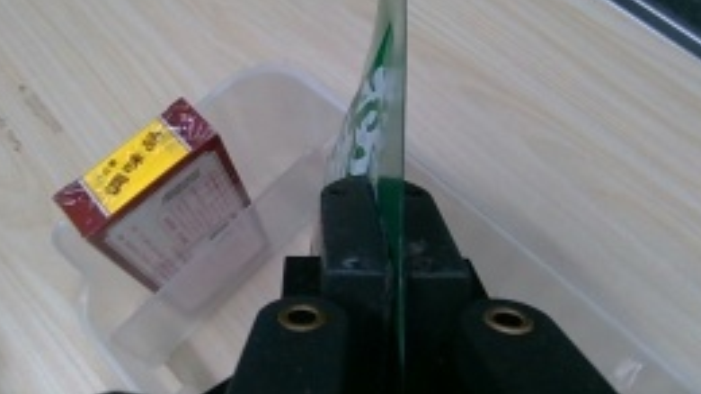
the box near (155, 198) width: 58 millimetres
